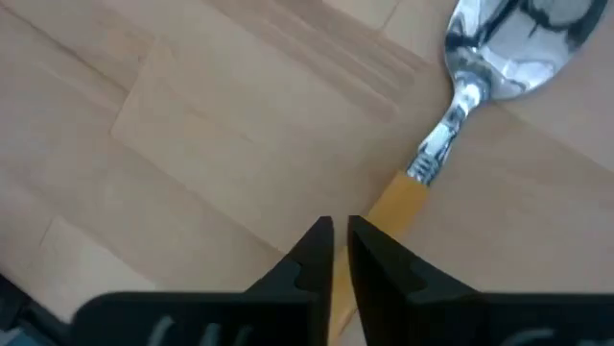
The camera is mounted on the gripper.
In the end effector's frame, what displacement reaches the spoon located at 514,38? right 66 millimetres / up 63 millimetres / forward 28 millimetres
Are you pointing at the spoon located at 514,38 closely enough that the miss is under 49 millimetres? no
